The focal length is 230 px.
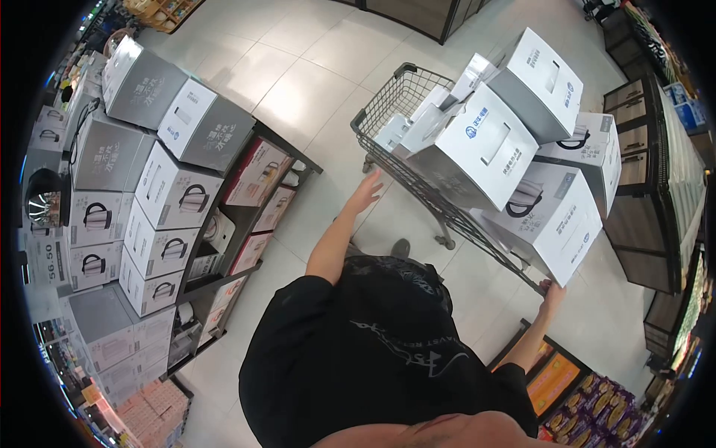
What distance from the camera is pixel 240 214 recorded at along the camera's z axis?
1.008 m

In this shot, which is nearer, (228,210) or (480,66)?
(480,66)

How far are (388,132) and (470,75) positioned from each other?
36.5cm

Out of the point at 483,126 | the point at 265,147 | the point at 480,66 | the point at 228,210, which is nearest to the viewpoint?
the point at 483,126

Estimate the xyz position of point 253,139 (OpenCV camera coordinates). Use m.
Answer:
(-0.384, -0.282, 0.642)

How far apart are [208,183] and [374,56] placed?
148.4 cm

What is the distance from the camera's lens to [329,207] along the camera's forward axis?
1.465 metres

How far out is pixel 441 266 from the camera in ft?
4.766

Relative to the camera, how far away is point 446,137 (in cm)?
35.4

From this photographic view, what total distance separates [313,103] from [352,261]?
1380mm

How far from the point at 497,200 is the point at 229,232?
1.134 metres

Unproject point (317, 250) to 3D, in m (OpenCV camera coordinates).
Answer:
(-0.107, 0.049, 0.447)

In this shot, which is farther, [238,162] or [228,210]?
[228,210]

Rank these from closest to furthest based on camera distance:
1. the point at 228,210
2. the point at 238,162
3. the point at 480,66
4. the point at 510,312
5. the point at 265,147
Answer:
the point at 480,66 < the point at 238,162 < the point at 265,147 < the point at 228,210 < the point at 510,312

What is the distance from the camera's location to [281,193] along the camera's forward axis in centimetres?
116.8

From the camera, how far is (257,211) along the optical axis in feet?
3.333

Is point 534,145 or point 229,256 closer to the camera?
point 534,145

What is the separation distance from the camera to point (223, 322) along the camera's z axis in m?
1.477

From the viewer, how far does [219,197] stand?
0.652 m

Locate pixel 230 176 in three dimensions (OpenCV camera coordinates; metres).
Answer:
(-0.472, -0.164, 0.655)

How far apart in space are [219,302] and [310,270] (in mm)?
1224

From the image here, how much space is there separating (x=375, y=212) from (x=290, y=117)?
0.945 meters

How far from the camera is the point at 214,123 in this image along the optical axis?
791mm
